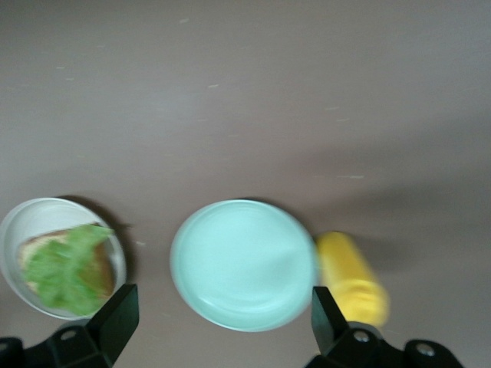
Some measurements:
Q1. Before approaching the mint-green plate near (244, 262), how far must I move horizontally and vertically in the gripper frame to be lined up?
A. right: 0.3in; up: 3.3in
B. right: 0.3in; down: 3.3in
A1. B. right: 0.3in; down: 3.3in

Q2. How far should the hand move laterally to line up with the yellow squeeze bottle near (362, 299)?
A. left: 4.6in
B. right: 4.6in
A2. B. right: 4.6in

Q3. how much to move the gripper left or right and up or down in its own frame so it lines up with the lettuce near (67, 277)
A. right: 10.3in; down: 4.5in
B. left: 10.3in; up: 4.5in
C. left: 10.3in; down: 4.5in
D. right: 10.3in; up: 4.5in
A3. C. left: 10.3in; down: 4.5in

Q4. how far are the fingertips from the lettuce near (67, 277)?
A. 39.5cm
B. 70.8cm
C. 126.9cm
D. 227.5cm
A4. A. 39.5cm

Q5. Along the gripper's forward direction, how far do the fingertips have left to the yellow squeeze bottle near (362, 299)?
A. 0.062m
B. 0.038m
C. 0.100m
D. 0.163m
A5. C. 0.100m

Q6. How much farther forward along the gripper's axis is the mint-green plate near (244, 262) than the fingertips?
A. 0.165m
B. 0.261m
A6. B. 0.261m

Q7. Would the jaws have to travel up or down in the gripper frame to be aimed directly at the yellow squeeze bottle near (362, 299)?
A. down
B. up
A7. A. down

